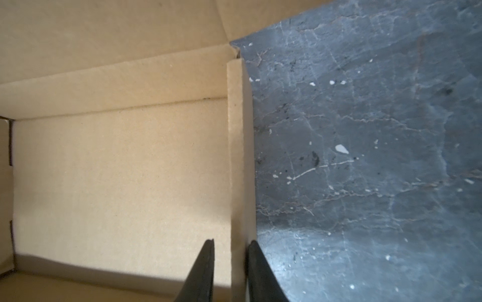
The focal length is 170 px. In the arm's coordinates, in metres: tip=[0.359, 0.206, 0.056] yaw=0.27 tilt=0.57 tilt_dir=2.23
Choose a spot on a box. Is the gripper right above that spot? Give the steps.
Box: pixel (128, 156)
Spot straight below the gripper: (241, 221)
Gap right in the picture ≈ -0.105 m
Gap up in the picture ≈ 0.050 m
Picture right, in the arm's axes = (cos(yaw), sin(yaw)) = (cos(0.27), sin(0.27)) = (0.964, 0.267)
Picture up, in the arm's axes = (-sin(yaw), cos(yaw)) = (-0.267, 0.964)
Move = gap right * picture right + gap up * picture up = -0.105 * (0.964, 0.267) + 0.050 * (-0.267, 0.964) = (-0.115, 0.020) m
Goal = tip + move = (0.359, 0.206) + (-0.115, 0.020) = (0.244, 0.226) m
Distance to move = sqrt((-0.115)^2 + 0.020^2) = 0.117 m
Lined up (within 0.02 m)? 0.117 >= 0.02, so no
